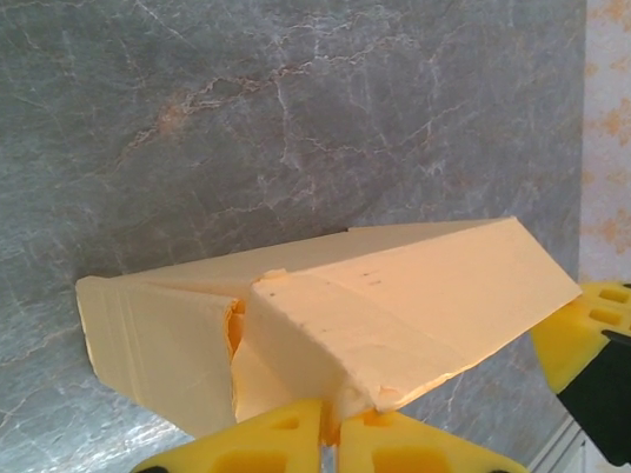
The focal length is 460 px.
A string stretched from the orange-yellow thin-card paper box at column 420, row 295 to point column 192, row 304 would measure 0.060 meters.
A string stretched from point column 477, row 130 to point column 200, row 228 would measure 0.268 meters.
A string stretched from point column 326, row 127 to point column 73, row 288 would measure 0.152 meters.
A string stretched from point column 230, row 92 to point column 47, row 140 would measure 0.081 meters.
Between point column 47, row 140 and the orange-yellow thin-card paper box at column 420, row 295, the one that lies farther from the camera is point column 47, row 140.
Point column 326, row 127 has a depth from the camera of 0.258 meters.
